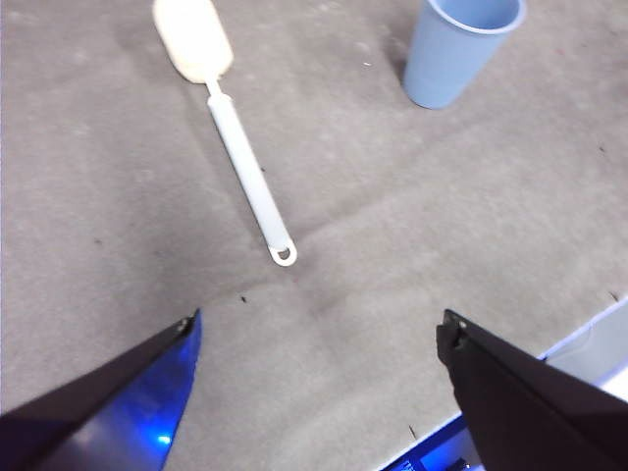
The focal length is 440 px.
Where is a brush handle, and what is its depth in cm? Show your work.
Position in the image: (280, 242)
Edges: (214, 92), (289, 265)
Size in pixels = √((289 − 214)² + (265 − 92)²) = 189 px
Actual size ≈ 17.0 cm
Distance = focal length × actual size / size in pixels = 440 × 17.0 / 189 = 39.6 cm
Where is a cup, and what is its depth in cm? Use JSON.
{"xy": [458, 33], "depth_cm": 35.7}
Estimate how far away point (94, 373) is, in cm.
9.4
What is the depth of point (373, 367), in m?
0.337
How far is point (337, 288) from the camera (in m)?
0.359
